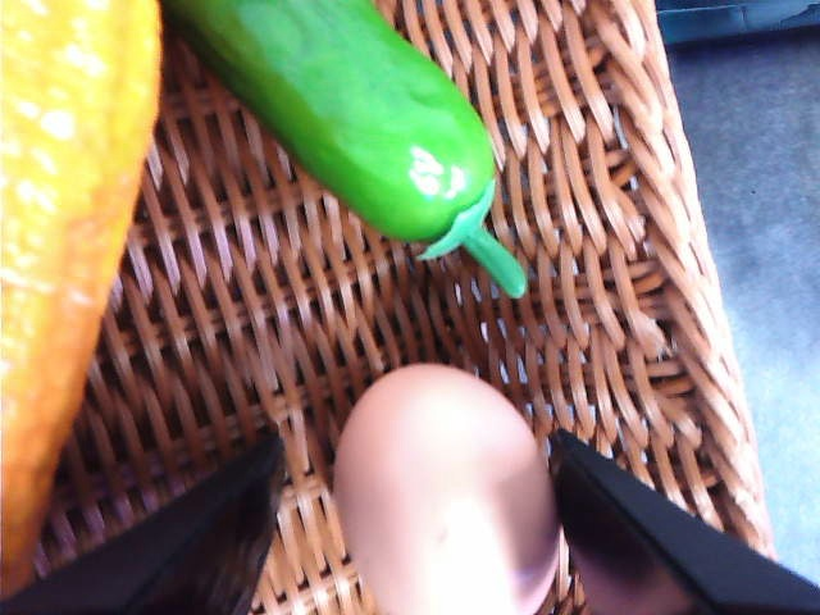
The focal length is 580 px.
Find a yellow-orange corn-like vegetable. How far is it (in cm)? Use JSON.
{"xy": [50, 256], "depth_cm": 7.8}
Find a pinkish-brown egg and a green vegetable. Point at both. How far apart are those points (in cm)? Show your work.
Pinkish-brown egg: at (442, 493), depth ~ 10.1 cm
Green vegetable: at (345, 115), depth ~ 10.3 cm
Offset across the image ~ 6.9 cm
Depth offset = 10.3 - 10.1 = 0.2 cm
Straight-line distance = sqrt(offset across the image**2 + depth offset**2) = sqrt(6.9**2 + 0.2**2) = 6.9 cm
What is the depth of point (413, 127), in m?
0.104
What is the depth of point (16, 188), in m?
0.073
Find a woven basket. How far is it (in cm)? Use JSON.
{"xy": [615, 256], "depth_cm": 11.9}
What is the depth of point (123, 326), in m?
0.121
